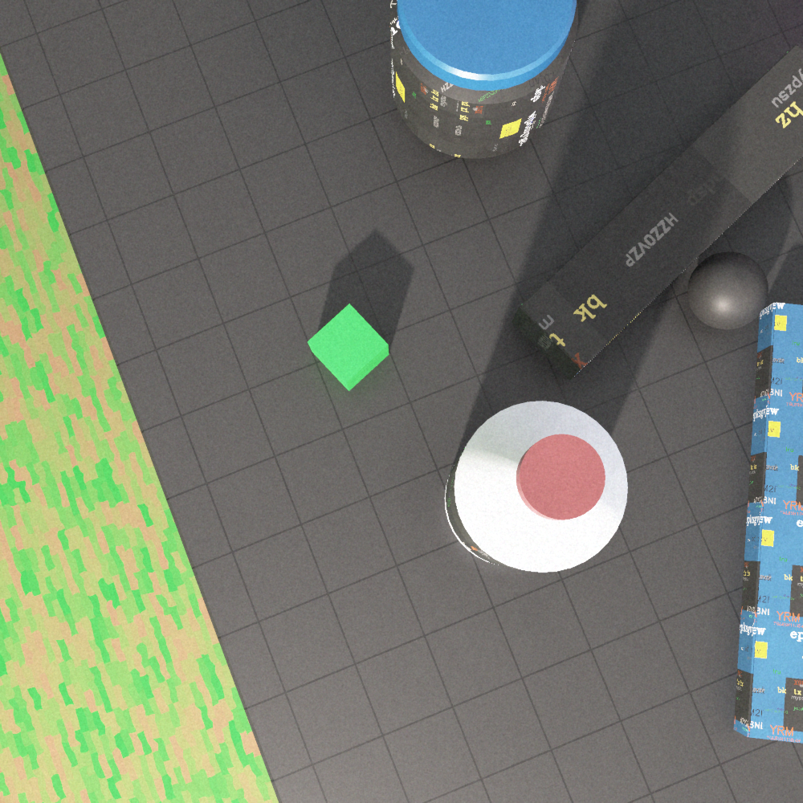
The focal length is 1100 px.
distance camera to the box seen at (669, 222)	0.548 metres
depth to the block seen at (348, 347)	0.550 metres
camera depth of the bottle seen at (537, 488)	0.382 metres
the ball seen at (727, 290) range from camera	0.543 metres
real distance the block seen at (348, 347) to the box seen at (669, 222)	0.172 metres
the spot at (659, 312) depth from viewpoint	0.581 metres
